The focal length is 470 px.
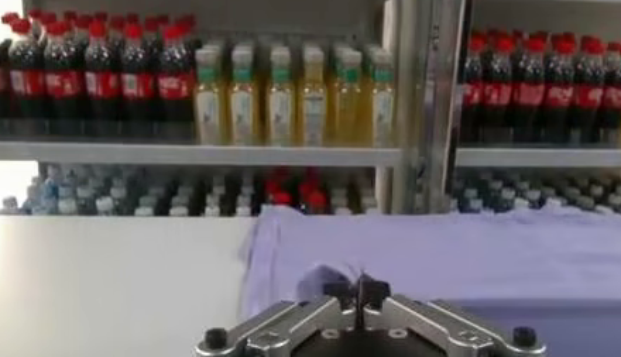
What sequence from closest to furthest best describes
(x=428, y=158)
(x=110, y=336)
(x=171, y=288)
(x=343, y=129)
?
1. (x=110, y=336)
2. (x=171, y=288)
3. (x=428, y=158)
4. (x=343, y=129)

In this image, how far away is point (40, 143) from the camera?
94.1 centimetres

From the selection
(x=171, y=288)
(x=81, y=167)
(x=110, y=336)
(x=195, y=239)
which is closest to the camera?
(x=110, y=336)

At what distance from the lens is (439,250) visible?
0.39 m

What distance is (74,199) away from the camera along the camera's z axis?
41.10 inches

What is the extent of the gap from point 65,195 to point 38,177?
0.14 meters

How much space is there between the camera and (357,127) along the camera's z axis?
100.7 cm

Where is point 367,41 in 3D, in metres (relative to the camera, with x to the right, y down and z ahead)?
(0.155, -0.368, 1.236)

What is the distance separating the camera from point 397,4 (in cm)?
115.4

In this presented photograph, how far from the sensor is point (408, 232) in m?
0.43

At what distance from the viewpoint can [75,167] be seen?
3.944 feet

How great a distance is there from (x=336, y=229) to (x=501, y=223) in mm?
164

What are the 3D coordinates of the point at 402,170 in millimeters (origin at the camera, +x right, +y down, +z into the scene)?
(201, -18, 999)

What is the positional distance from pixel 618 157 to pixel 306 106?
716mm

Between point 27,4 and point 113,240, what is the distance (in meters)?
1.06

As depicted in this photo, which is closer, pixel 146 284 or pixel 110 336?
pixel 110 336

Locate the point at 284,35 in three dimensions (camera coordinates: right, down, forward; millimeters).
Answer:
(-68, -376, 1224)

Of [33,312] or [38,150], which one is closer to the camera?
[33,312]

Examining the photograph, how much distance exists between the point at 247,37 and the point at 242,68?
29.8 cm

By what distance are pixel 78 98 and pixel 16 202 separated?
1.011 feet

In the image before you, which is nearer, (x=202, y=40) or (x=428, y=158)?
(x=428, y=158)

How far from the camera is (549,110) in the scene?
1.01 meters

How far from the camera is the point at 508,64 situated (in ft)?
3.23
